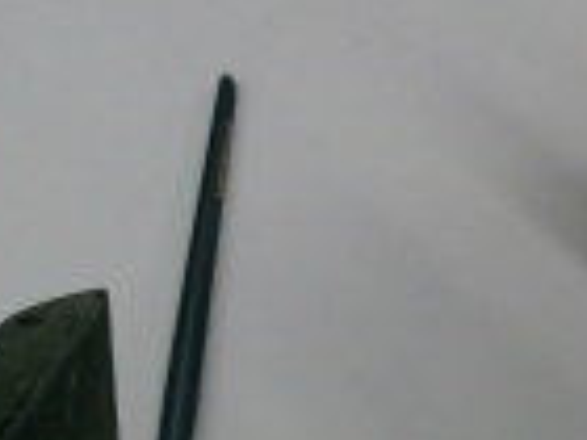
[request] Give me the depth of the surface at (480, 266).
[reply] Along the camera's viewing axis, the surface at (480, 266) is 23.0 cm out.
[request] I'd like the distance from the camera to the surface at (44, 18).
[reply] Seen from the camera, the surface at (44, 18) lies at a depth of 26.2 cm.
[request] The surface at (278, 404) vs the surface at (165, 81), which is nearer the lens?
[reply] Depth-wise, of the surface at (278, 404) and the surface at (165, 81), the nearer is the surface at (278, 404).
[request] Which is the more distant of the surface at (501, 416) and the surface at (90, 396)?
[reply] Comparing the surface at (90, 396) and the surface at (501, 416), the more distant object is the surface at (501, 416).
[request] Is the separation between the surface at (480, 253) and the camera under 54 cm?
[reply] Yes.
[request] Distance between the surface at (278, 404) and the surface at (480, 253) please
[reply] The real-world distance between the surface at (278, 404) and the surface at (480, 253) is approximately 6.5 cm.
